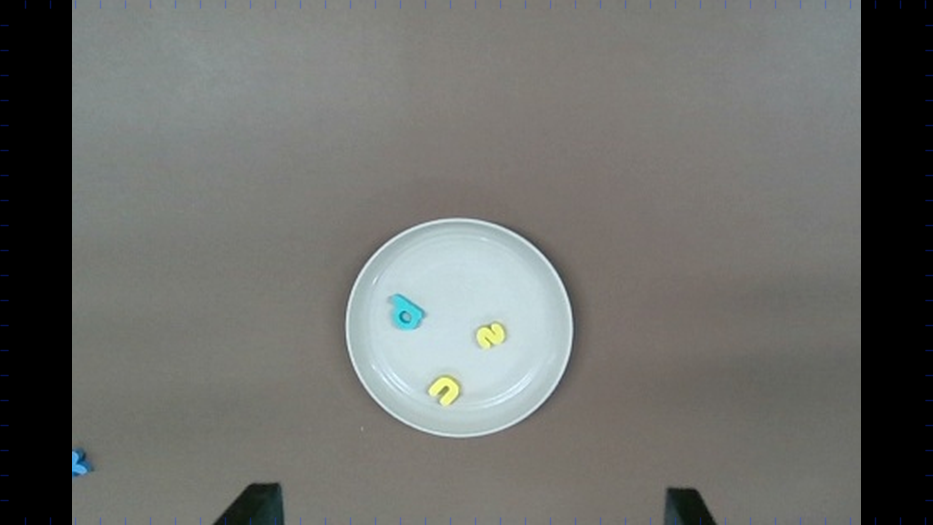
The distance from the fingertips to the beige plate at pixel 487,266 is 41.4 cm.
